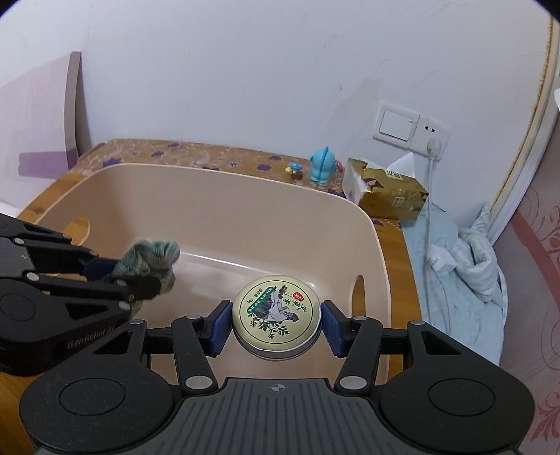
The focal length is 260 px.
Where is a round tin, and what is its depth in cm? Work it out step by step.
Position in the image: (277, 312)
Opposite edges: (276, 275), (276, 360)
Size in pixels = 360 - 275 = 85 px
True size: about 4.5 cm
Depth = focal length * true size / size in pixels = 260 * 4.5 / 85 = 13.8 cm
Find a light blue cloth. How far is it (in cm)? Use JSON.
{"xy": [477, 323], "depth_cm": 36.6}
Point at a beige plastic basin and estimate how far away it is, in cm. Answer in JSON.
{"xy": [238, 229], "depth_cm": 28.5}
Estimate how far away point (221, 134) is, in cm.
56.1
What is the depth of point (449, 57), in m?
0.336
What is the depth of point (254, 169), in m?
0.503
